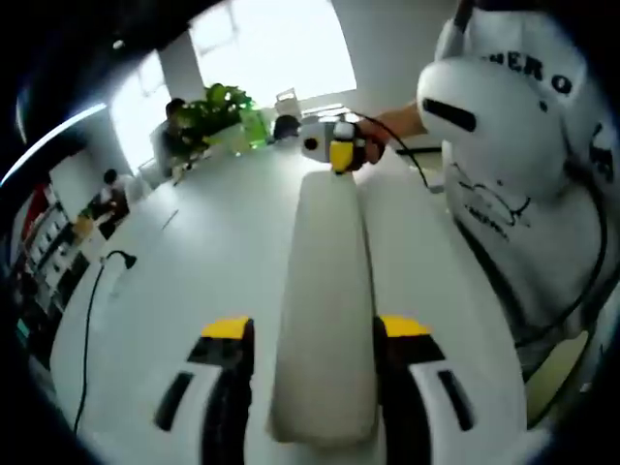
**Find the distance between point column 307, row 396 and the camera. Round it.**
7 cm

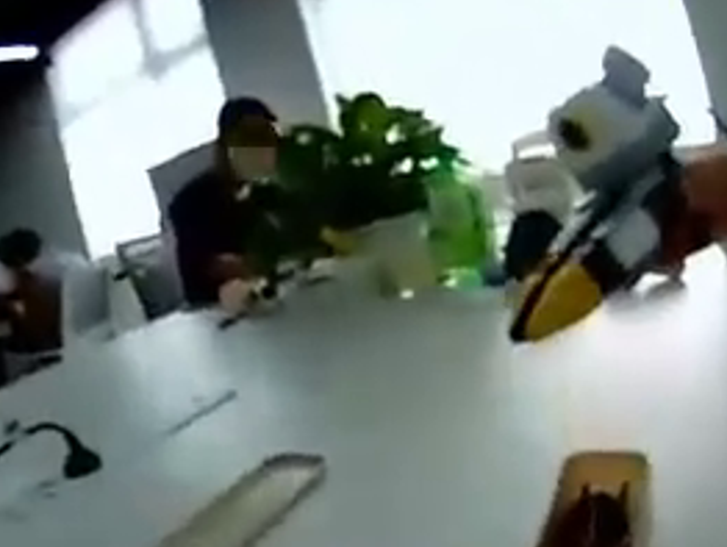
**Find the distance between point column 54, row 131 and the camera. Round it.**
409 cm

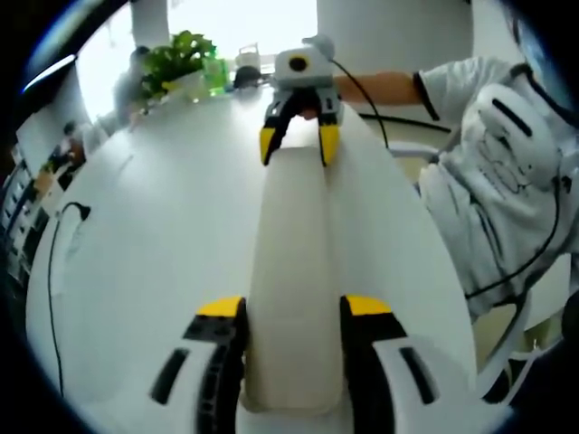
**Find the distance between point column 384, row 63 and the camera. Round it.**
156 cm

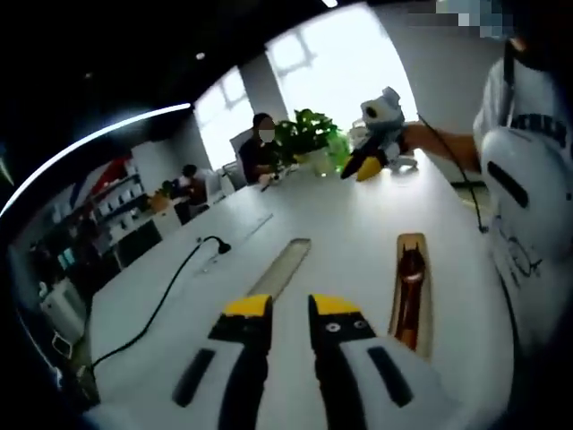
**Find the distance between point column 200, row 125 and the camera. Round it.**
372 cm

